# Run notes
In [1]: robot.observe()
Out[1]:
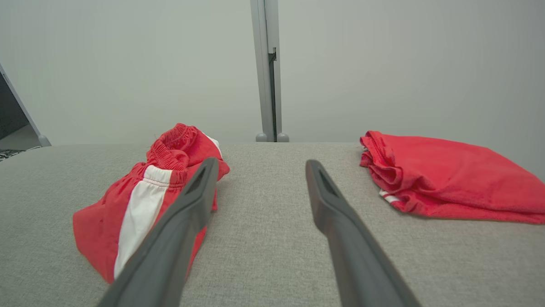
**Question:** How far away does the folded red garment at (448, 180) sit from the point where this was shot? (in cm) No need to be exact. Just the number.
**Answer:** 26

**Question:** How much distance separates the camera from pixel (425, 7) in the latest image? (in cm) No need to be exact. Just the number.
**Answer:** 50

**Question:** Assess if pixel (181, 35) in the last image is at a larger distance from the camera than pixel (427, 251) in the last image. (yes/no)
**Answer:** Yes.

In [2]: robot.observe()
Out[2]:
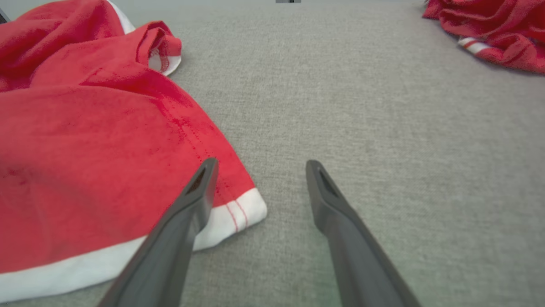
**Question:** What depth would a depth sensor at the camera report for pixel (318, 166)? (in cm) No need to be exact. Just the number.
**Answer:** 10

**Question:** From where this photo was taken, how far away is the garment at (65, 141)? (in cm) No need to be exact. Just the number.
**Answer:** 11

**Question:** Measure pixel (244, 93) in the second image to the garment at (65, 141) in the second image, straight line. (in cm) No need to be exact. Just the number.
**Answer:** 11

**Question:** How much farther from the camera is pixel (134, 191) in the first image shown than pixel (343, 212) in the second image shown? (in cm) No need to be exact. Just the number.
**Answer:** 11

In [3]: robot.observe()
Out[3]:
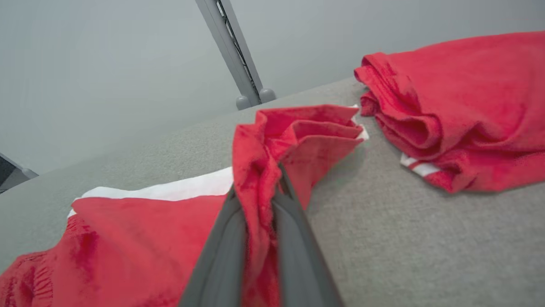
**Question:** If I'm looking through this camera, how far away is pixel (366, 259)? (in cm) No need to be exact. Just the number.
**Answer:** 13

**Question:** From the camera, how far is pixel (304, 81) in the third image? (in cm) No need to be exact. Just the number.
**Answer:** 56

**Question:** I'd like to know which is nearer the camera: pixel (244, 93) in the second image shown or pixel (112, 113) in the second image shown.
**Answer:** pixel (112, 113) in the second image shown

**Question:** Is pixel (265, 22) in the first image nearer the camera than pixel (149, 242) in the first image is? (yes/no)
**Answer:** No.

